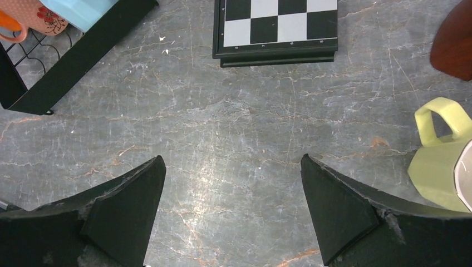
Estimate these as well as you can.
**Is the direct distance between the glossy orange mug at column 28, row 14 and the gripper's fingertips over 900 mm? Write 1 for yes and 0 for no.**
0

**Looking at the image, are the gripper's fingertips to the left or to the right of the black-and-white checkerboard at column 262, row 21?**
left

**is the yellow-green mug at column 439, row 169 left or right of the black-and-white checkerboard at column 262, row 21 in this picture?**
right

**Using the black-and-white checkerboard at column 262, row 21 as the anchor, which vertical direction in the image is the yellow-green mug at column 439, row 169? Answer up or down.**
down

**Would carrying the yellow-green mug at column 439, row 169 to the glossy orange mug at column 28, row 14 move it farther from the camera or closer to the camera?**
farther

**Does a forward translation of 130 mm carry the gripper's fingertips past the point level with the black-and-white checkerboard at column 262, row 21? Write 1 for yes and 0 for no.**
0

